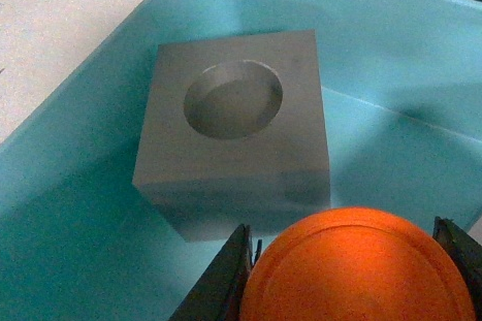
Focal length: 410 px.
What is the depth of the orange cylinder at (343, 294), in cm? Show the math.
Actual span ≈ 4.3 cm
Edges: (244, 294), (469, 294)
Span in pixels = 469 - 244 = 225 px
Depth = focal length * actual span / span in pixels = 410 * 4.3 / 225 = 7.8 cm
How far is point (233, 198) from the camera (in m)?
0.21
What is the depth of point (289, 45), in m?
0.23
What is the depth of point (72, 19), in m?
0.39
